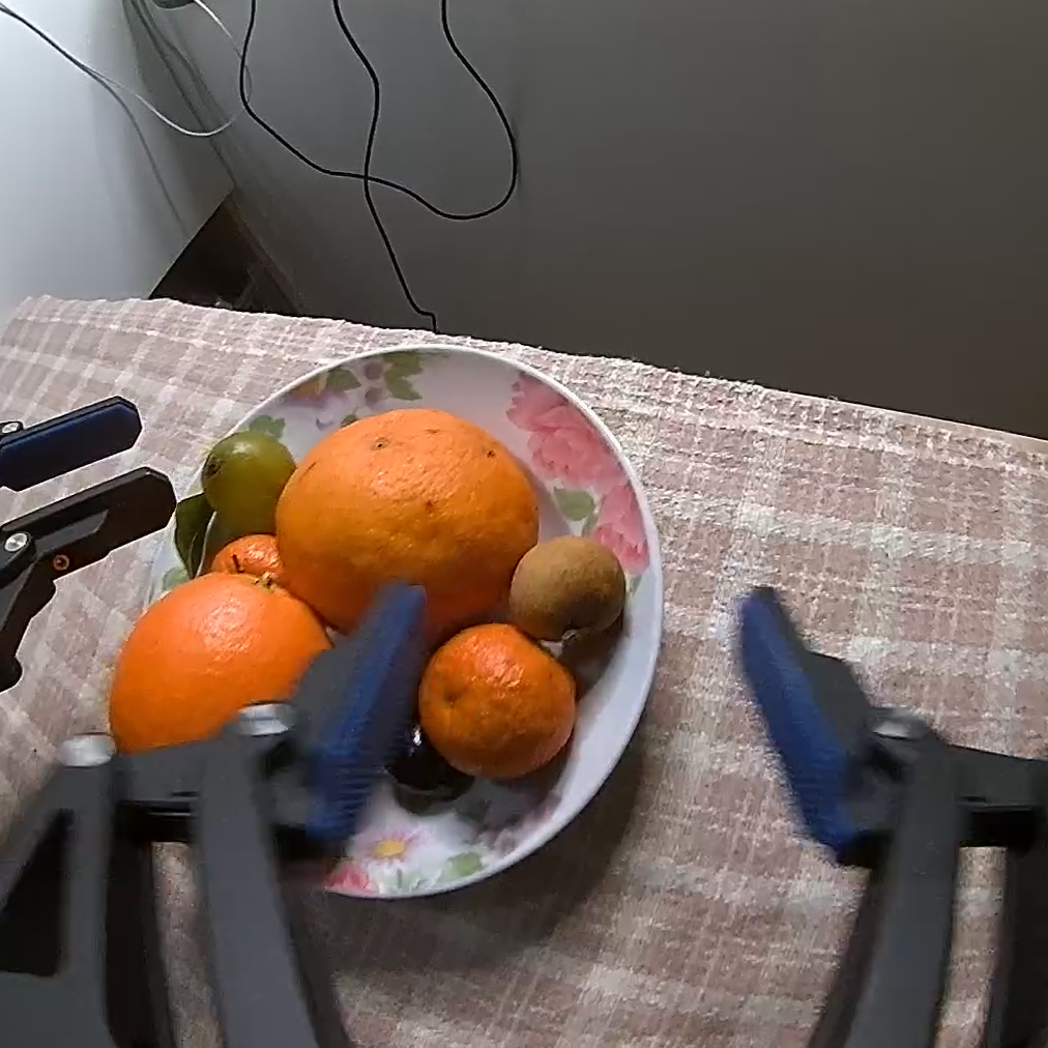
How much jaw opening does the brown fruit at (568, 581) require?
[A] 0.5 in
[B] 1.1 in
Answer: [B]
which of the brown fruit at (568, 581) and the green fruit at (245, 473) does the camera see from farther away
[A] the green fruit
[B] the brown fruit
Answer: [A]
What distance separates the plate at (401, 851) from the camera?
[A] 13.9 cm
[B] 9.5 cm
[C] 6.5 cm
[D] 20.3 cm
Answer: [A]
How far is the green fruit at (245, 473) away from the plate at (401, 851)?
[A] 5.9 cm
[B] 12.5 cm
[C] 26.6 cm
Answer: [B]
